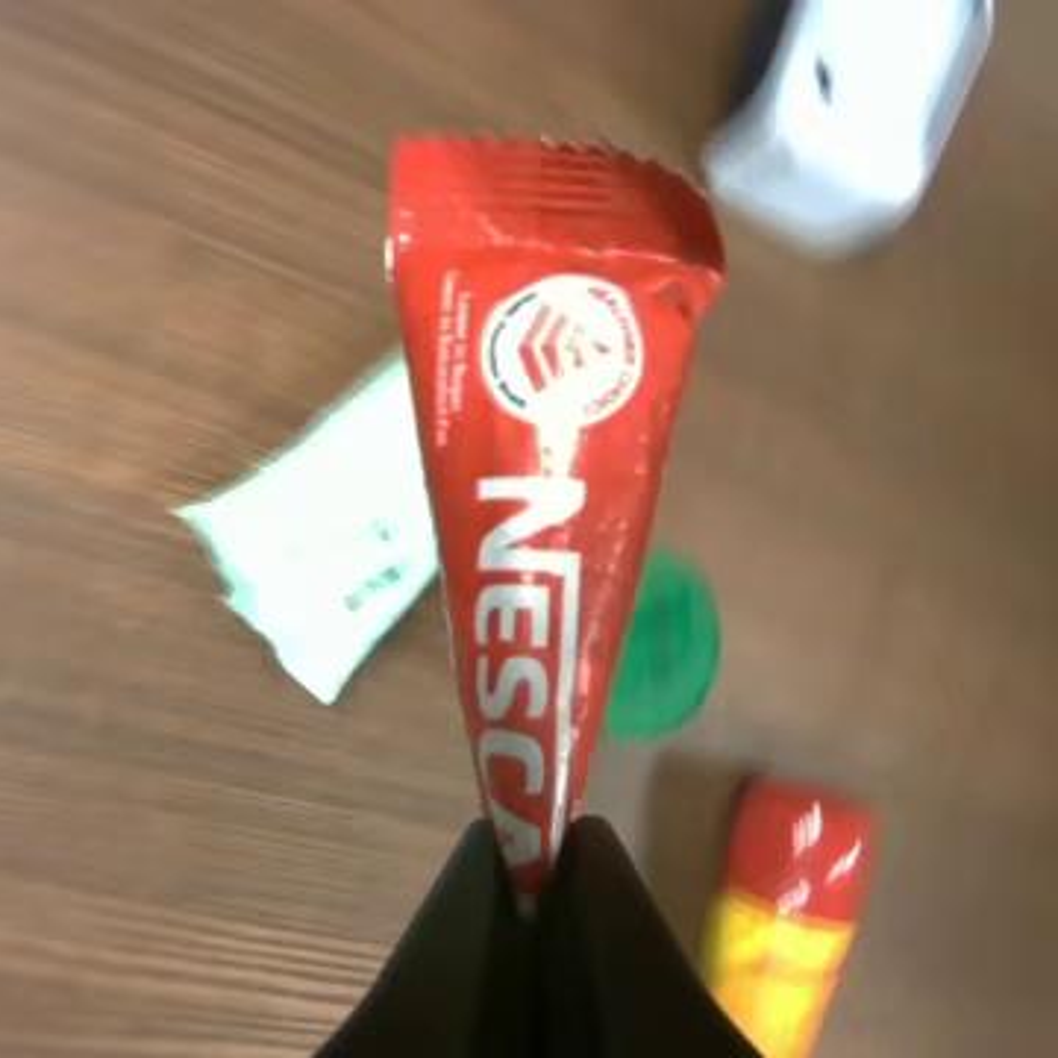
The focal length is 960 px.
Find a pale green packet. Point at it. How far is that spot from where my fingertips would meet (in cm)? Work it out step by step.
Where the fingertips would meet: pixel (533, 869), depth ≈ 9.5 cm
Pale green packet: pixel (315, 530), depth ≈ 32.9 cm
Forward = object depth − fingertip depth = 32.9 − 9.5 = 23.4 cm
Right of the fingertips ≈ -7.7 cm
Down from the fingertips ≈ -3.4 cm
Total distance = √(forward² + right² + down²) = √(23.4² + (-7.7)² + (-3.4)²) = 24.9 cm
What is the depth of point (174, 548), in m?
0.335
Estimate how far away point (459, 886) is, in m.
0.077
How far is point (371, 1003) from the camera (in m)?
0.060
